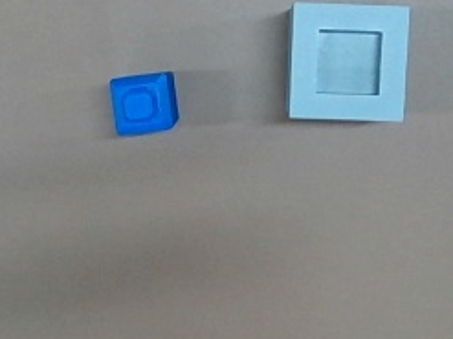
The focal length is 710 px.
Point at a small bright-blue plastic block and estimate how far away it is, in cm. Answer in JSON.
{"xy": [142, 99], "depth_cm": 55.1}
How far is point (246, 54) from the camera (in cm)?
62.9
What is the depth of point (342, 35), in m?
0.551
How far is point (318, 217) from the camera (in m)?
0.647
